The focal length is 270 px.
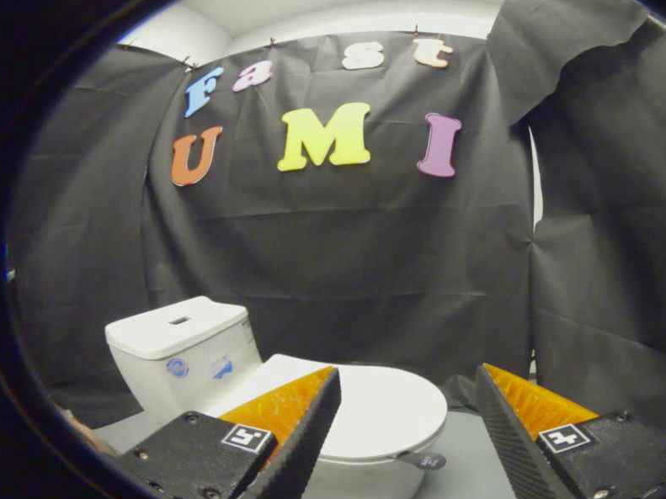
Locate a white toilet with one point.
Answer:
[364, 479]

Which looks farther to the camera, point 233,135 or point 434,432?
point 233,135

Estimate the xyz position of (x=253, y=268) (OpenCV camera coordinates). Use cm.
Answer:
(-37.9, 9.1, 122.7)

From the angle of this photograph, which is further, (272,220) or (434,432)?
(272,220)

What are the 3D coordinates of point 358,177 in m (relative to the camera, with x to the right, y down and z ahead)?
(0.090, -0.338, 1.073)

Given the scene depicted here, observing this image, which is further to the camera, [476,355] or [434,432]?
[476,355]

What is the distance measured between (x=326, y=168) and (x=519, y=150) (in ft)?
2.57

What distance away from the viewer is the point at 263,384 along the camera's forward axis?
543 millimetres

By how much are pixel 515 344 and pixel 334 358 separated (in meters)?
0.81

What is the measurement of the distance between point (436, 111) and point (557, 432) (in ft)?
4.13

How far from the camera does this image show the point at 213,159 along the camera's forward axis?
121.4 cm

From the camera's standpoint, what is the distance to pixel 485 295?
93.5 centimetres

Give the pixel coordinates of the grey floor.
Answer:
(467,488)

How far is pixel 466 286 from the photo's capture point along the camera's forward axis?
998 millimetres

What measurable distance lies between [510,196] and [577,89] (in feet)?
1.82

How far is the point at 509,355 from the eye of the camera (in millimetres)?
833

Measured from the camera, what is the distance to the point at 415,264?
1.06 meters

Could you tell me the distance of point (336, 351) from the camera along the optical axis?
1.18 m

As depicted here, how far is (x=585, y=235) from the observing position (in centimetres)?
52.2
